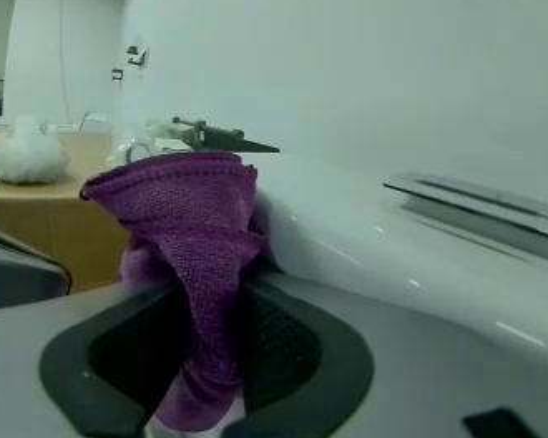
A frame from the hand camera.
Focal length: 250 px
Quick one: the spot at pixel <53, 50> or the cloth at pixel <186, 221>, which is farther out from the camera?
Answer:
The spot at pixel <53, 50>
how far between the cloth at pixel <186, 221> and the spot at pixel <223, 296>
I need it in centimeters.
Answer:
Approximately 3.1 cm
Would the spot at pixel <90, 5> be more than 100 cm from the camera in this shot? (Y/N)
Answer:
Y
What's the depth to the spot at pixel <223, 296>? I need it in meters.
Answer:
Approximately 0.095 m
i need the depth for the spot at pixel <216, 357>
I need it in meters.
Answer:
Approximately 0.104 m
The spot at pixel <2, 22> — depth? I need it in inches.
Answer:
Approximately 51.2 in
